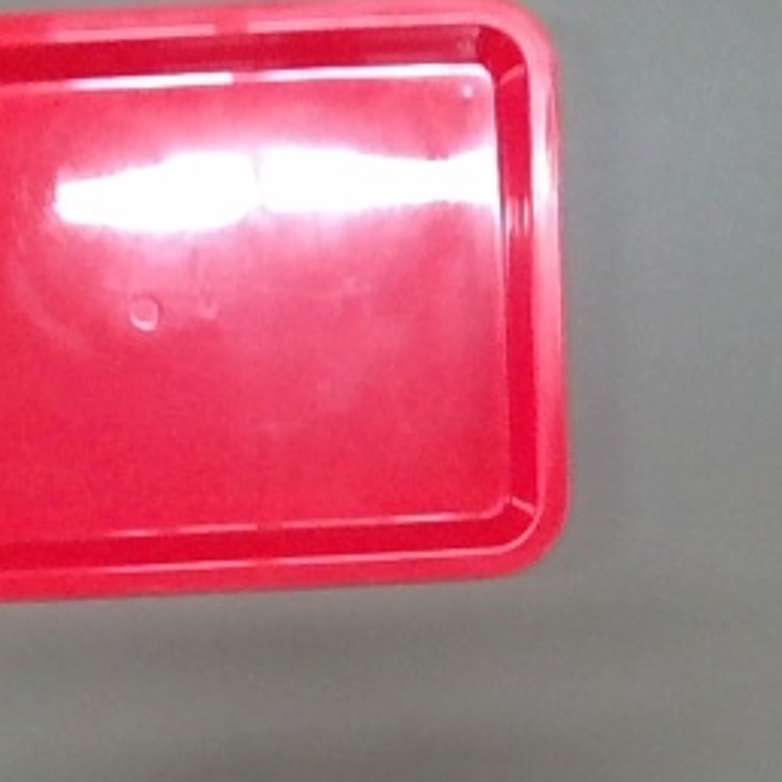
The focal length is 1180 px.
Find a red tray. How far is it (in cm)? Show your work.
Pixel: (201, 277)
Edges: (183, 6), (210, 590)
Span in pixels = sqrt((210 - 183)^2 + (590 - 6)^2) = 585 px
True span: about 26.1 cm
Depth = focal length * true span / span in pixels = 1180 * 26.1 / 585 = 52.6 cm
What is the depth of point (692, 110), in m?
0.552
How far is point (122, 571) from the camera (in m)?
0.551
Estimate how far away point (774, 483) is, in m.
0.579
